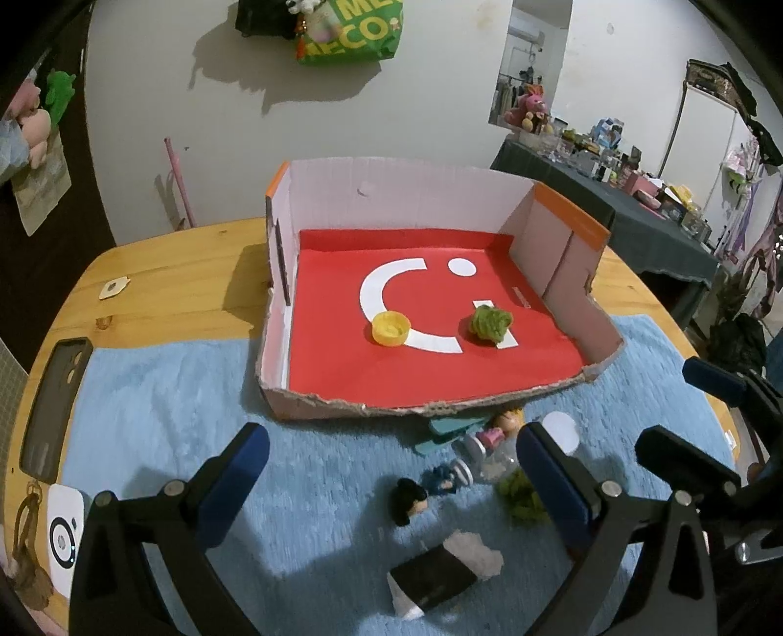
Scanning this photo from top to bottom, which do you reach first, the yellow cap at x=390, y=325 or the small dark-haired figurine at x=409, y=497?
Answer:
The yellow cap.
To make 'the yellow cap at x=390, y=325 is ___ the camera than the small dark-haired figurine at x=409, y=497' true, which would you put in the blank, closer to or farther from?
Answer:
Farther from.
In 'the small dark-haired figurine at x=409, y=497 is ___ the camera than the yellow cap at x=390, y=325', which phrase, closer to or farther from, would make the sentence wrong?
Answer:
Farther from.
